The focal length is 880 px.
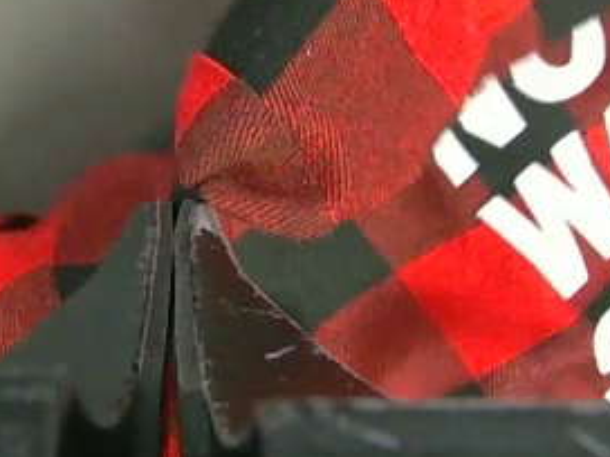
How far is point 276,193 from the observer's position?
0.18 m

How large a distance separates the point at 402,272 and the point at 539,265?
40mm

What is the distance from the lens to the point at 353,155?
0.622 ft

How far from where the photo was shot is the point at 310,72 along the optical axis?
17.8cm

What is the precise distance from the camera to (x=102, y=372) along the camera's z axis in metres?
0.08

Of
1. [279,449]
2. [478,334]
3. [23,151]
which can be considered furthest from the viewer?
[478,334]

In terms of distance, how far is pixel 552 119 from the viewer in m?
0.27

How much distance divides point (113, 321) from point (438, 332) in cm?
18.2

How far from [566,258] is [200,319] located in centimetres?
19.8

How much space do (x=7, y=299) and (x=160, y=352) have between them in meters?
0.13

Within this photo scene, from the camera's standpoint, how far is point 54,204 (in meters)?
0.24

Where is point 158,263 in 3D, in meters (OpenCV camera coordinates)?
(-0.019, 0.005, 0.114)

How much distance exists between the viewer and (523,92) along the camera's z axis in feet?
0.88

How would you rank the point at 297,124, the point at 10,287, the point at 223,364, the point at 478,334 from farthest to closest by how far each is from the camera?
the point at 478,334
the point at 10,287
the point at 297,124
the point at 223,364

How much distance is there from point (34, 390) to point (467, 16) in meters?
0.18

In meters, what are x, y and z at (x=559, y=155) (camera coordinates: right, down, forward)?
(0.074, -0.022, 0.272)

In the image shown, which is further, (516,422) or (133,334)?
(133,334)

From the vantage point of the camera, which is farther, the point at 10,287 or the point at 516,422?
the point at 10,287

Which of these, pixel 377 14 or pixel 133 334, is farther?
pixel 377 14

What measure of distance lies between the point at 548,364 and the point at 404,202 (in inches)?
2.41

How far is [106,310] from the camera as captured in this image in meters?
0.10

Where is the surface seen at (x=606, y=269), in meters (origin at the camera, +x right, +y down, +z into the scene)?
(0.087, 0.011, 0.277)

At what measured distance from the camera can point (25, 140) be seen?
237 mm
